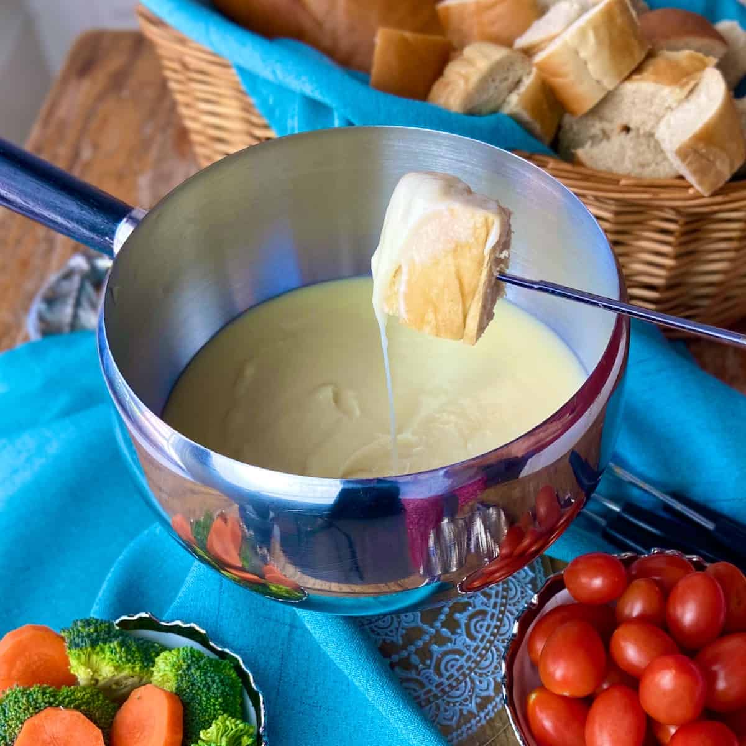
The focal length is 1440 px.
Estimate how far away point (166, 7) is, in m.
0.65
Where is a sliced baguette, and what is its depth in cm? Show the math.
Position in the image: (441, 257)
Endpoints: (439, 174), (441, 336)
Size in pixels = sqrt((441 - 439)^2 + (336 - 174)^2) = 162 px
Physical size: about 5.2 cm
Distance from the camera = focal length * physical size / size in pixels = 1440 * 5.2 / 162 = 46.2 cm
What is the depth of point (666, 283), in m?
0.64
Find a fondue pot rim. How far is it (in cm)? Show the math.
Position in the image: (320, 483)
Endpoints: (119, 409), (626, 342)
Size in pixels = sqrt((626 - 119)^2 + (409 - 342)^2) = 511 px
Physical size: about 15.0 cm
Distance from the camera = focal length * physical size / size in pixels = 1440 * 15.0 / 511 = 42.3 cm
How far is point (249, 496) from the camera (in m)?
0.41
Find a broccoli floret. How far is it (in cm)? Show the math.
Position in the image: (109, 656)
Endpoints: (62, 635), (150, 675)
Size in pixels = sqrt((150 - 62)^2 + (675 - 635)^2) = 97 px
Physical size: about 3.2 cm
Distance from the camera = focal length * physical size / size in pixels = 1440 * 3.2 / 97 = 47.5 cm
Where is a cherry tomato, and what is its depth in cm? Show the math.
Position in the image: (564, 615)
Endpoints: (528, 637), (613, 610)
Size in pixels = sqrt((613 - 528)^2 + (637 - 610)^2) = 89 px
Physical size: about 3.0 cm
Distance from the camera = focal length * physical size / size in pixels = 1440 * 3.0 / 89 = 48.5 cm
